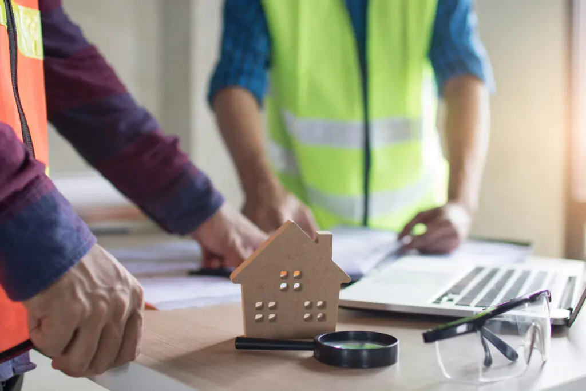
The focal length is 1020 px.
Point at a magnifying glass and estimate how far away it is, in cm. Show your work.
Position in the image: (336, 347)
Edges: (236, 343), (398, 351)
Apparent size = sqrt((398 - 236)^2 + (351 - 343)^2) = 162 px
Physical size: about 17.0 cm
Depth = focal length * physical size / apparent size = 1020 * 17.0 / 162 = 107.0 cm
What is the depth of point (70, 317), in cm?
100.9
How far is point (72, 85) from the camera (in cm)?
141.9
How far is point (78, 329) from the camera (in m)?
1.025
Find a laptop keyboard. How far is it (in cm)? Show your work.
Position in the image: (495, 287)
Edges: (434, 300), (556, 276)
Apparent size = sqrt((556 - 434)^2 + (300 - 276)^2) = 124 px
Physical size: about 15.7 cm
Depth = focal length * physical size / apparent size = 1020 * 15.7 / 124 = 129.1 cm
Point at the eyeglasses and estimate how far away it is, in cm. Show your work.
Position in the image: (494, 340)
Edges: (438, 361), (550, 319)
Apparent size = sqrt((550 - 438)^2 + (361 - 319)^2) = 120 px
Physical size: about 11.9 cm
Depth = focal length * physical size / apparent size = 1020 * 11.9 / 120 = 101.2 cm
